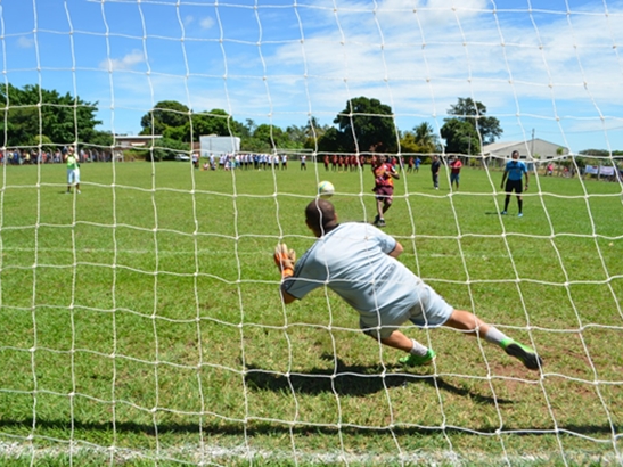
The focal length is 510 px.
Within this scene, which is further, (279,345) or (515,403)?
(279,345)

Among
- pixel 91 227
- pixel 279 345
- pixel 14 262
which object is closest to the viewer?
pixel 279 345

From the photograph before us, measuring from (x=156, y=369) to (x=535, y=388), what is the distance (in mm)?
2676

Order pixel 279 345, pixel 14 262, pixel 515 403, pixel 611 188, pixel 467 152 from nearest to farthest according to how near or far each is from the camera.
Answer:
1. pixel 515 403
2. pixel 279 345
3. pixel 467 152
4. pixel 14 262
5. pixel 611 188

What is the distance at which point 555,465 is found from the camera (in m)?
2.78

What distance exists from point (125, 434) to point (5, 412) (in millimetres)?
878

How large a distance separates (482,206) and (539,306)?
970cm

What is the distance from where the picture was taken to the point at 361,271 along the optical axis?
3.31 metres

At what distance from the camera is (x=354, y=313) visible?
5.05 m

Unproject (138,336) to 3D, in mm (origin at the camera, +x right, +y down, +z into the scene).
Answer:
(-1501, 893, 4351)

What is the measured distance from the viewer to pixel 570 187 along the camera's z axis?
1081 inches

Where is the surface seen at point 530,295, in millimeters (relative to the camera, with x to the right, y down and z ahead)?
(2397, 681, 5652)

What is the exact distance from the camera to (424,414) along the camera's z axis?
3.29 meters

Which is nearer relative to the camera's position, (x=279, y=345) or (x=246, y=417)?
(x=246, y=417)

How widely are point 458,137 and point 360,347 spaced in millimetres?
2087

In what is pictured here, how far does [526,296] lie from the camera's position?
18.4 feet

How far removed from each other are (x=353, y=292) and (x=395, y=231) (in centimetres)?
698

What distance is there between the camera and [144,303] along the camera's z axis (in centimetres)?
523

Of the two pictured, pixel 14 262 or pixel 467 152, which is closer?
pixel 467 152

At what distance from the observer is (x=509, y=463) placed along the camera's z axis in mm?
2791

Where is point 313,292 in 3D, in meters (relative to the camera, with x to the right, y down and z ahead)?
(0.02, 0.66, 5.67)

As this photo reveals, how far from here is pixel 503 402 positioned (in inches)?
135

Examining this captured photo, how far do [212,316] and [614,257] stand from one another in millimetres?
6077
